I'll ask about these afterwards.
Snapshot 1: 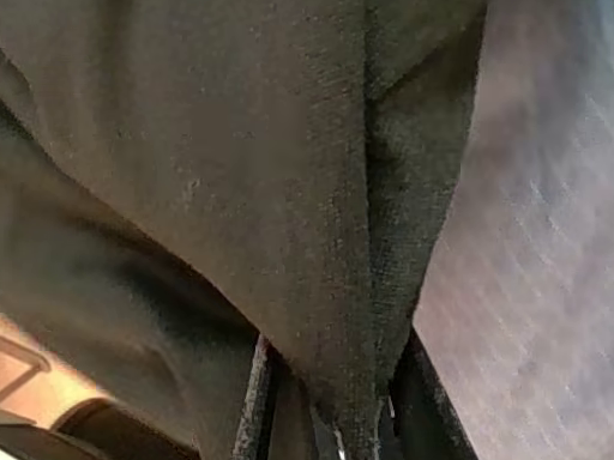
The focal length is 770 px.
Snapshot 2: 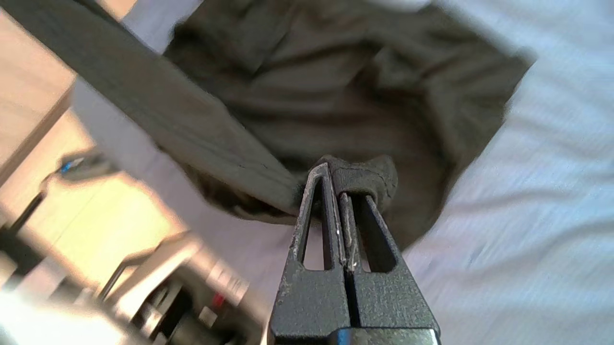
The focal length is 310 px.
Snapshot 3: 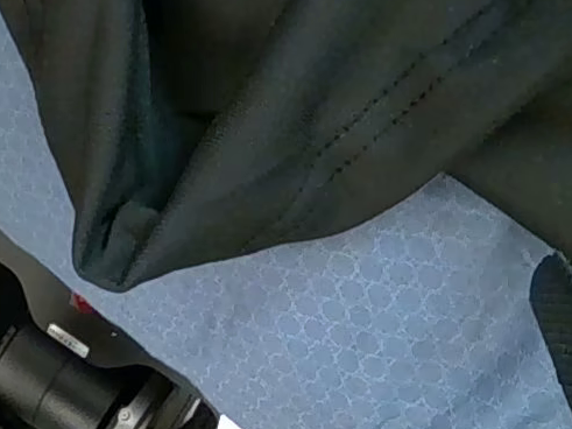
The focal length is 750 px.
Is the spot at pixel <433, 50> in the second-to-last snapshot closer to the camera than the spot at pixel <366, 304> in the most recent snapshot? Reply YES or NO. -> NO
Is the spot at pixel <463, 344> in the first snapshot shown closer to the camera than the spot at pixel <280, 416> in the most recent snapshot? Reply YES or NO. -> YES
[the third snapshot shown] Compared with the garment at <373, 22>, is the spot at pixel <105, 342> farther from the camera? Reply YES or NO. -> YES
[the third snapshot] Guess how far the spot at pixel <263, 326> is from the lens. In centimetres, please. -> about 22.4cm
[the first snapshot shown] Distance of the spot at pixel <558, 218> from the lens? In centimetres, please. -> about 16.5cm
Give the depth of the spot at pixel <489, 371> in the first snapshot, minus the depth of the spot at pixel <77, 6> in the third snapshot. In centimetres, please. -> 3.0cm
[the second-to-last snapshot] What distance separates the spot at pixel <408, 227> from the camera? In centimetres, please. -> about 36.2cm
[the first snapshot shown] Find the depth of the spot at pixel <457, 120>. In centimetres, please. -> about 13.1cm
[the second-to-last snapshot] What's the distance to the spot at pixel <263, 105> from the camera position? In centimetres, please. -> about 41.7cm
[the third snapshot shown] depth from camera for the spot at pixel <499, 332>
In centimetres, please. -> about 20.4cm
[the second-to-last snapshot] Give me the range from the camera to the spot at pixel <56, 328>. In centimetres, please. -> about 42.2cm
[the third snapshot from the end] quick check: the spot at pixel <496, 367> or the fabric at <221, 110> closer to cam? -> the fabric at <221, 110>
